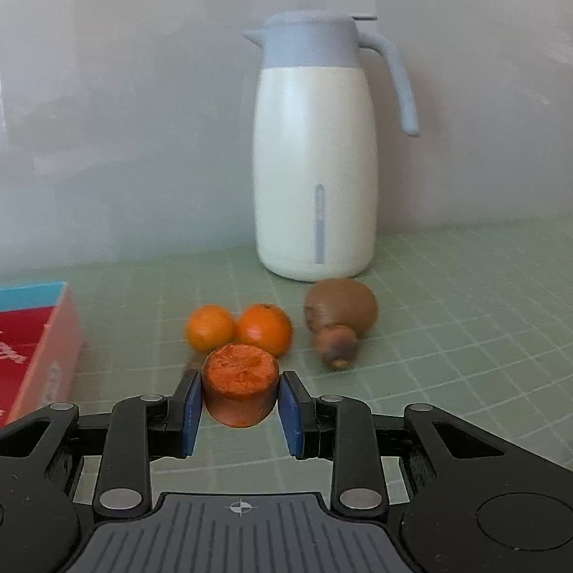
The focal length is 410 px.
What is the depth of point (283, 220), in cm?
38.9
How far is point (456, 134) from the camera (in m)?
0.481
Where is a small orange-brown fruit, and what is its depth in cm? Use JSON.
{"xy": [240, 389], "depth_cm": 12.4}
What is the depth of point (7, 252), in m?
0.493
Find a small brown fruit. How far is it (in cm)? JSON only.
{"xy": [337, 348], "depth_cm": 27.9}
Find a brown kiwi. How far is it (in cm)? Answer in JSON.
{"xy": [343, 310], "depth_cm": 30.0}
